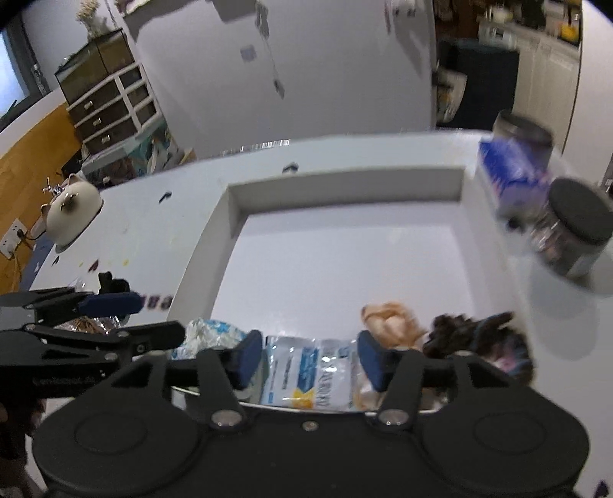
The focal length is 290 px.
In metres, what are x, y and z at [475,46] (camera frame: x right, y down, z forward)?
(0.630, -0.850, 0.718)

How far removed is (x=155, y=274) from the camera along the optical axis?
0.37 m

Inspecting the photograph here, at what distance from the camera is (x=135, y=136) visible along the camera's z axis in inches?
34.69

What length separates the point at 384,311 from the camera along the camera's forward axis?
0.741 ft

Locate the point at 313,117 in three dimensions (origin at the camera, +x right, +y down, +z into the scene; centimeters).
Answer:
(0.5, -60.2, 104.0)

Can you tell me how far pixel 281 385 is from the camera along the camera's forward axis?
23.2cm

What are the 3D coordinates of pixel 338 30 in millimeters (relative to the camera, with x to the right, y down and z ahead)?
(89, -824, 743)

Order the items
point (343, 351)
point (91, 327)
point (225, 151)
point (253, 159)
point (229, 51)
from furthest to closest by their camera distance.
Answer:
1. point (225, 151)
2. point (229, 51)
3. point (253, 159)
4. point (91, 327)
5. point (343, 351)

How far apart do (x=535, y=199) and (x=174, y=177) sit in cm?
64.2

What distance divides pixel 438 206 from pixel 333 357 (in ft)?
0.76

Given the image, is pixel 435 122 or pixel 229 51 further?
pixel 435 122

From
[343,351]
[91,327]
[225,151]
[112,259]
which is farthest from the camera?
[225,151]

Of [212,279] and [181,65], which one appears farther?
[181,65]

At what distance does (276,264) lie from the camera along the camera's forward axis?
1.083 feet

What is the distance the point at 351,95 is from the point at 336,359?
40.69 inches

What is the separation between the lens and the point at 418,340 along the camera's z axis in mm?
217

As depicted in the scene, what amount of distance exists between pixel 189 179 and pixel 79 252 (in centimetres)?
30.6

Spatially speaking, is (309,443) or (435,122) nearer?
(309,443)

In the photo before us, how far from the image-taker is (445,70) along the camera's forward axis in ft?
2.74

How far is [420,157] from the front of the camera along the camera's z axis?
0.41 meters

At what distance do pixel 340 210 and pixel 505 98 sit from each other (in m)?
1.15

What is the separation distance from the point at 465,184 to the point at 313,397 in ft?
0.98

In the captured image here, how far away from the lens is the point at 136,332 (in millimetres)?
140
